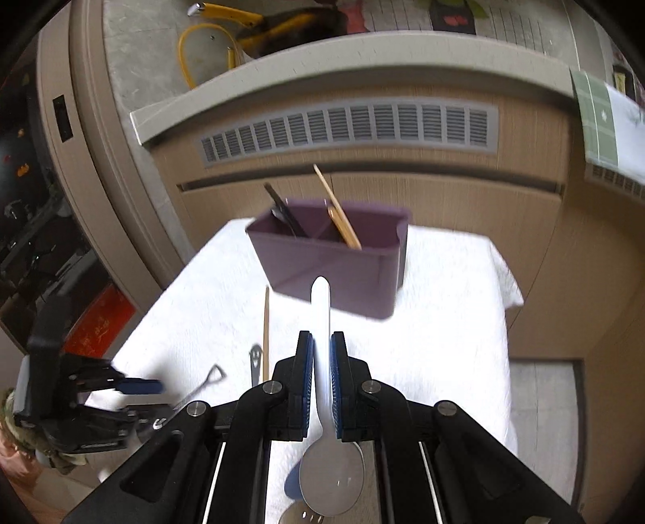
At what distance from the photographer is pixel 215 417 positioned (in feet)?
0.214

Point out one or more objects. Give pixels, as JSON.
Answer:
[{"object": "white spoon", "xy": [323, 323]}]

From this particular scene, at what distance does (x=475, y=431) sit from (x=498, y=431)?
0.642 ft

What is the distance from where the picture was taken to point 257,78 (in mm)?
308

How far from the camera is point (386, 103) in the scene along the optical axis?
30.5 cm

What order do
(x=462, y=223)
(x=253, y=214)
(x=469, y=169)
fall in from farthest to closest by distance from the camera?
(x=253, y=214) > (x=462, y=223) > (x=469, y=169)

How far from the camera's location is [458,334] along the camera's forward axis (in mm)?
251

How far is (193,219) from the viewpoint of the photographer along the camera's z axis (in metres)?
0.639

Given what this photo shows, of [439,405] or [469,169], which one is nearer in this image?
[439,405]

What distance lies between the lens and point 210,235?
2.176 ft

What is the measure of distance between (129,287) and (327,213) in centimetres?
66.8

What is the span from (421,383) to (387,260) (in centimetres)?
13.1

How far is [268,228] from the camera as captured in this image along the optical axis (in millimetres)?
325

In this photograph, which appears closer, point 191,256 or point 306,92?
point 306,92

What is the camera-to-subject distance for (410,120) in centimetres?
31.1

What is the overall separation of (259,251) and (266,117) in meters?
0.270

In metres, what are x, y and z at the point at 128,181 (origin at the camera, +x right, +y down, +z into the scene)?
(-0.501, -0.238, 0.467)

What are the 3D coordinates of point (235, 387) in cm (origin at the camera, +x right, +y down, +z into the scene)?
(-9.9, 13.0, 25.1)
